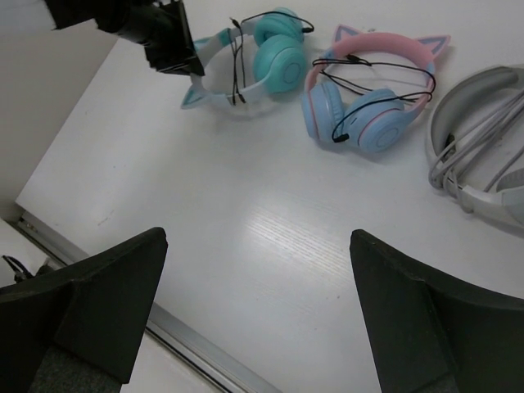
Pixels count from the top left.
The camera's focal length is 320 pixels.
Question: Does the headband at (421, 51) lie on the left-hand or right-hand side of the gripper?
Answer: right

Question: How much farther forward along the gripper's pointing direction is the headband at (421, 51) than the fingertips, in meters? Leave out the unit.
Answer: 0.371

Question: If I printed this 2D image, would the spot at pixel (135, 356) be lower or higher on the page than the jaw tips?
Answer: lower

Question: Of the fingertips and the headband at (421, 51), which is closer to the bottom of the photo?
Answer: the fingertips

